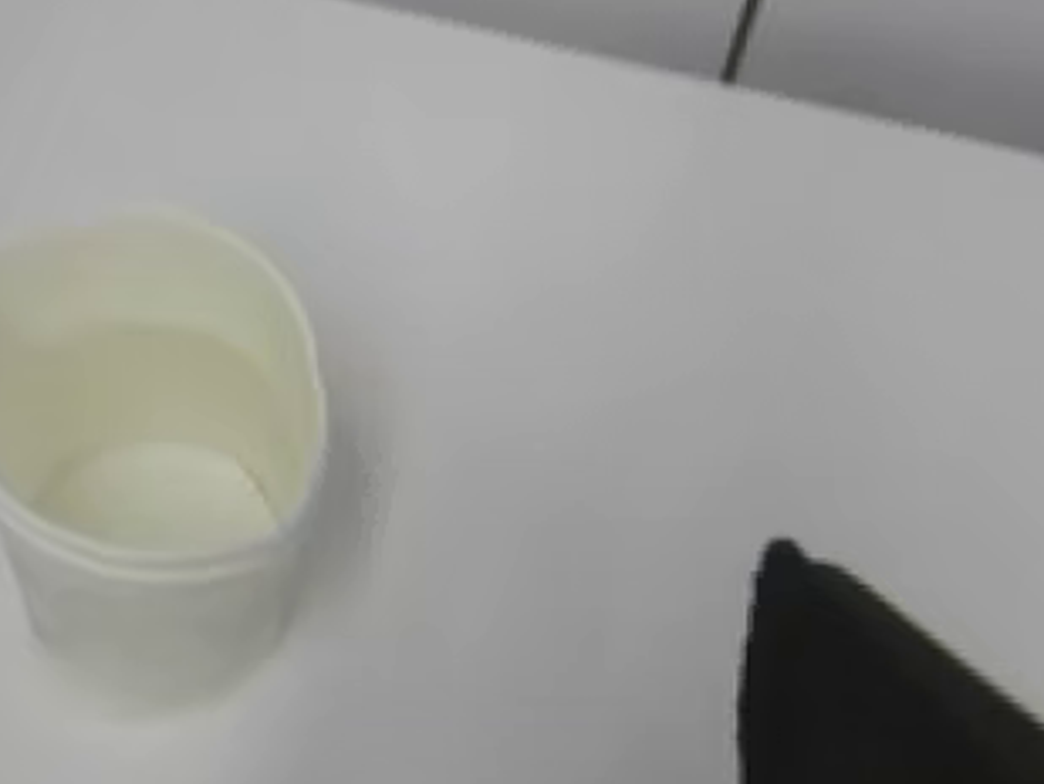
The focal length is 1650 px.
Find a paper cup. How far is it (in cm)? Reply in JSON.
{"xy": [126, 356], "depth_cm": 33.8}
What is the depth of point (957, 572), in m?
0.36
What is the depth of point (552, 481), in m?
0.38
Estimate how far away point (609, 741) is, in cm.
33.9
